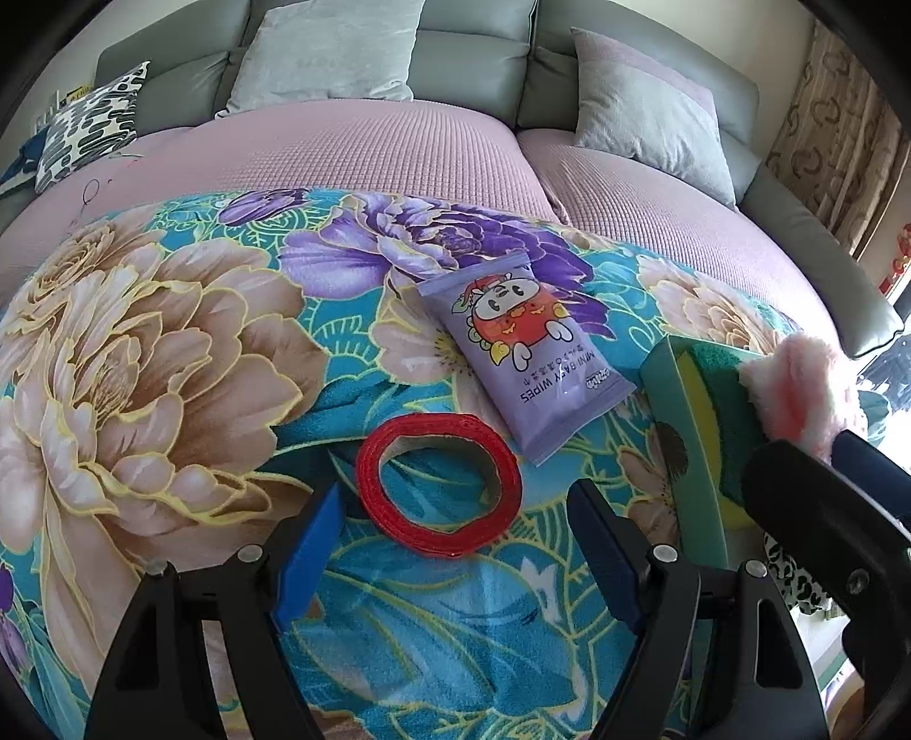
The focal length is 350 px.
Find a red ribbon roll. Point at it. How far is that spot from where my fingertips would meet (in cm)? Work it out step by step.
Where the fingertips would meet: at (453, 482), depth ~ 13.1 cm
Red ribbon roll: at (460, 432), depth ~ 12.8 cm
Ahead = object depth - fingertip depth = 12.8 - 13.1 = -0.3 cm
Right of the fingertips ~ 0.3 cm
Down from the fingertips ~ -2.0 cm
Total distance = sqrt(ahead**2 + right**2 + down**2) = sqrt((-0.3)**2 + 0.3**2 + (-2.0)**2) = 2.0 cm
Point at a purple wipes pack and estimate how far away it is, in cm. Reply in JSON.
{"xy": [542, 371], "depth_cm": 14.3}
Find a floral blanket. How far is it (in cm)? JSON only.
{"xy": [200, 361], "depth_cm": 13.7}
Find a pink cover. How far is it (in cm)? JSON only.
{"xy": [612, 196], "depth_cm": 36.2}
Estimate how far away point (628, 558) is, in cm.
6.8
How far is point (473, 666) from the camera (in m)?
0.092
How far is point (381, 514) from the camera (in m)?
0.106
